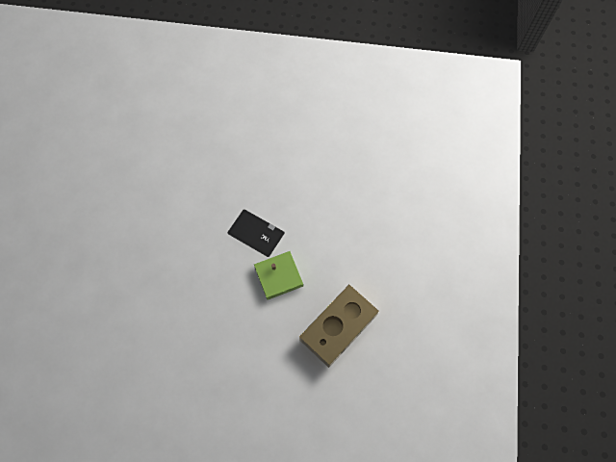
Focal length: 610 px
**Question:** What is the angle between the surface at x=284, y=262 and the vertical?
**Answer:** ~90 deg

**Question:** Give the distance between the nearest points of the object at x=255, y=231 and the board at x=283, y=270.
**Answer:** ~8 millimeters

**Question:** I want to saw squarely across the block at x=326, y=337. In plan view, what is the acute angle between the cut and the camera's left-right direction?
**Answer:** ~43 deg

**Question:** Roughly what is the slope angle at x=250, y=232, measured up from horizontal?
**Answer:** ~0 deg

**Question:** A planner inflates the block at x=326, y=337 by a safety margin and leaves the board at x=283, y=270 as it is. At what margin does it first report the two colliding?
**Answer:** ~57 millimeters

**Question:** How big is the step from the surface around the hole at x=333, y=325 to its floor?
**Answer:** ~22 millimeters

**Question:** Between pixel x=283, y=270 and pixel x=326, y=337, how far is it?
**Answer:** ~134 millimeters

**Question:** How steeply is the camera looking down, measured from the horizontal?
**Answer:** ~69 deg

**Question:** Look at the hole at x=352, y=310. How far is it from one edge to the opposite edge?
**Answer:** ~27 millimeters

